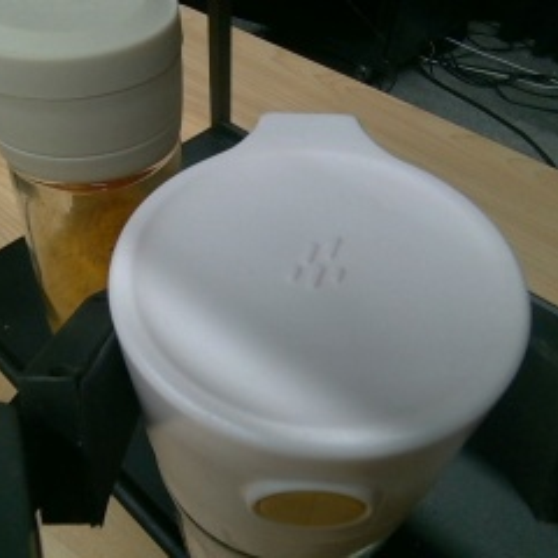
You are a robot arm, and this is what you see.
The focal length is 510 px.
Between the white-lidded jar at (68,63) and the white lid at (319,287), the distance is 3 in.
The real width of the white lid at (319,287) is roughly 2 in.
